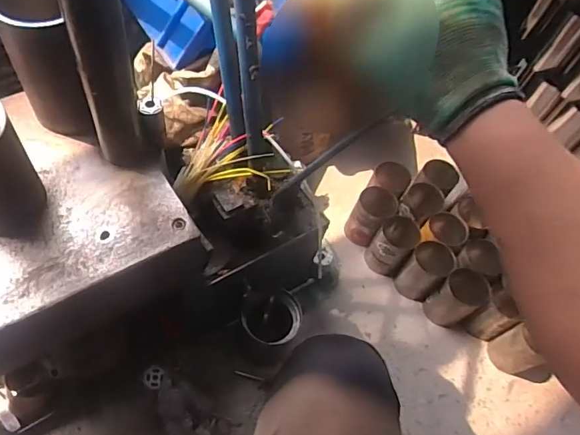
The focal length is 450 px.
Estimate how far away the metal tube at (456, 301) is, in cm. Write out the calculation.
Edges: (481, 275), (433, 323)
True span ~ 15.5 cm
Span in the image = sqrt((481 - 433)**2 + (323 - 275)**2) = 68 px
Depth = focal length * true span / span in the image = 450 * 15.5 / 68 = 102.6 cm
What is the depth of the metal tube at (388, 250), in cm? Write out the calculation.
Edges: (411, 219), (372, 271)
True span ~ 15.9 cm
Span in the image = sqrt((411 - 372)**2 + (271 - 219)**2) = 65 px
Depth = focal length * true span / span in the image = 450 * 15.9 / 65 = 110.1 cm
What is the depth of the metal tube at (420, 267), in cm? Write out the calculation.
Edges: (445, 245), (404, 297)
True span ~ 15.7 cm
Span in the image = sqrt((445 - 404)**2 + (297 - 245)**2) = 66 px
Depth = focal length * true span / span in the image = 450 * 15.7 / 66 = 107.0 cm
